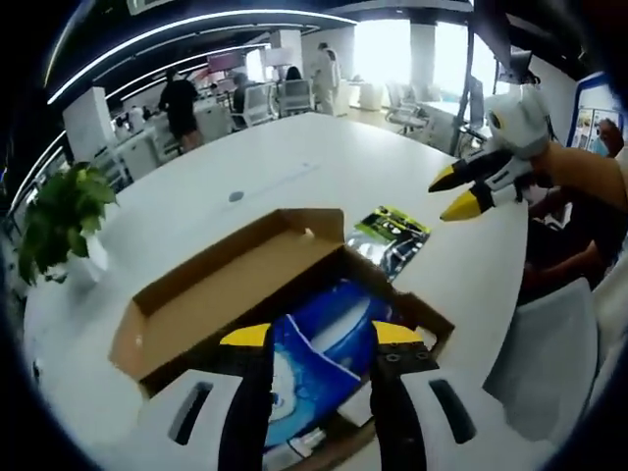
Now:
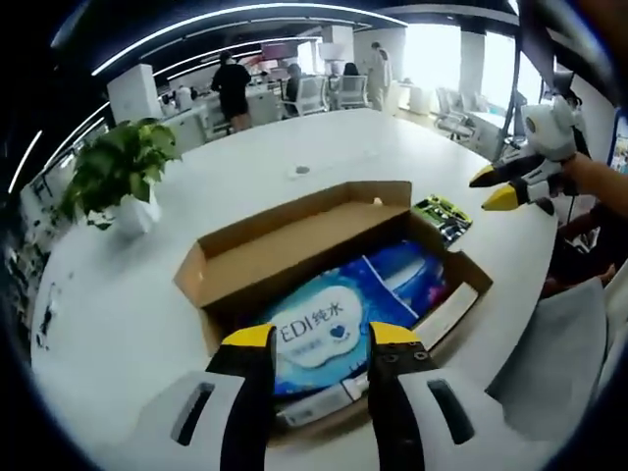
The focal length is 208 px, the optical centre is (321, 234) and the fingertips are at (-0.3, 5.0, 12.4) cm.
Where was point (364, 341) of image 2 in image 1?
[303, 405]
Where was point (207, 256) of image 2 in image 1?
[145, 314]
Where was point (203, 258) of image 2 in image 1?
[141, 317]
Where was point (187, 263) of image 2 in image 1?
[123, 328]
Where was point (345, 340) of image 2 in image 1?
[281, 407]
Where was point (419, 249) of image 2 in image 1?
[361, 289]
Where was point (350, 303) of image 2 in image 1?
[281, 368]
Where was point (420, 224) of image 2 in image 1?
[358, 261]
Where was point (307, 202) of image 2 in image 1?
[238, 239]
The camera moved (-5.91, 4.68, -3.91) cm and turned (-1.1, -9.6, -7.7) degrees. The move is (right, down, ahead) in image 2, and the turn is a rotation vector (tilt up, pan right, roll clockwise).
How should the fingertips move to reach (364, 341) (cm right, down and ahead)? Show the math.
Match in image 1: (303, 405)
Lens distortion: too large to triangulate
Depth ≈ 19.4 cm
Right of the camera ≈ 4.5 cm
Down from the camera ≈ 11.3 cm
Offset = (right, down, depth) − fingertips = (4.5, 11.3, 19.4) − (-0.3, 5.0, 12.4) = (4.8, 6.3, 7.0) cm
Between the fingers? no
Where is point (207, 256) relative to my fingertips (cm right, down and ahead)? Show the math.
Match in image 1: (145, 314)
Lens distortion: too large to triangulate
Depth ≈ 30.5 cm
Right of the camera ≈ -18.9 cm
Down from the camera ≈ 3.7 cm
Offset = (right, down, depth) − fingertips = (-18.9, 3.7, 30.5) − (-0.3, 5.0, 12.4) = (-18.6, -1.3, 18.1) cm
Between the fingers? no
